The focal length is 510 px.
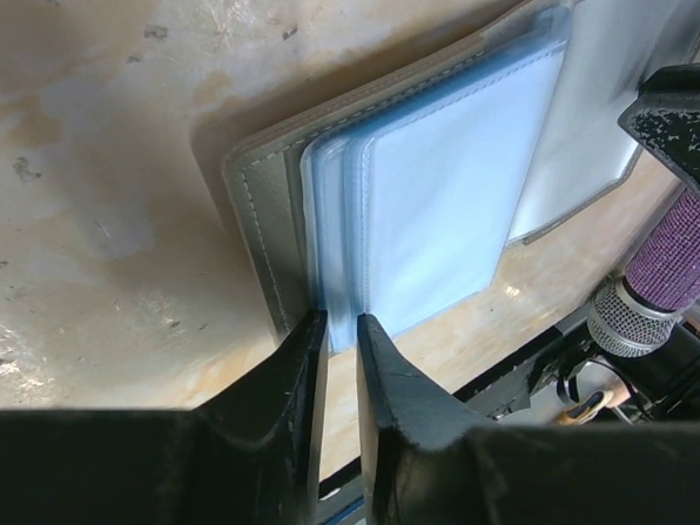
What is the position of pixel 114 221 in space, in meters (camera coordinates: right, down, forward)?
(-0.042, -0.007, 0.090)

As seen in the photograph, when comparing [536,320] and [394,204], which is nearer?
[394,204]

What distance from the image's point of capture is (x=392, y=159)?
10.3 cm

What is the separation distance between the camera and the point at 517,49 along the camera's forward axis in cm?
10.4

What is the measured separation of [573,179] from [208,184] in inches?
5.63

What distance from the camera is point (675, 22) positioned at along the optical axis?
0.149 metres

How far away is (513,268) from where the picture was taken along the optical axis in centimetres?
22.7

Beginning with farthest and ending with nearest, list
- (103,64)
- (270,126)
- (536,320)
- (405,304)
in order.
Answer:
(536,320)
(405,304)
(270,126)
(103,64)

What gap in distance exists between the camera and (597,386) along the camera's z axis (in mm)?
464

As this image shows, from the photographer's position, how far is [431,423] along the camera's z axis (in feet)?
0.234

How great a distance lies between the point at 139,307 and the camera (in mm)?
109

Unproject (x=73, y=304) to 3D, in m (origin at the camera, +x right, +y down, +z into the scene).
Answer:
(-0.054, 0.008, 0.098)

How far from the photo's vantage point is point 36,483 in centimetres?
3.0

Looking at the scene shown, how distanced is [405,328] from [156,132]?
110 mm

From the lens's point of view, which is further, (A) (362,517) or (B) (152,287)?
(A) (362,517)

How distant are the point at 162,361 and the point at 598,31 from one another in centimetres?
13.8

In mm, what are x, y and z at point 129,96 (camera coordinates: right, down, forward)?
(-33, -25, 76)

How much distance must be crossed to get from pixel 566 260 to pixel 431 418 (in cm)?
21.7

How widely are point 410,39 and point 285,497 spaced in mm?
85

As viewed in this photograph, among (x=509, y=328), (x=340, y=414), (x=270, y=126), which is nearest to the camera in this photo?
(x=270, y=126)

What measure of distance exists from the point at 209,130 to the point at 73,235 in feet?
0.098

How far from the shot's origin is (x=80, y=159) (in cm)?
7.8

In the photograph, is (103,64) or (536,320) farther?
(536,320)
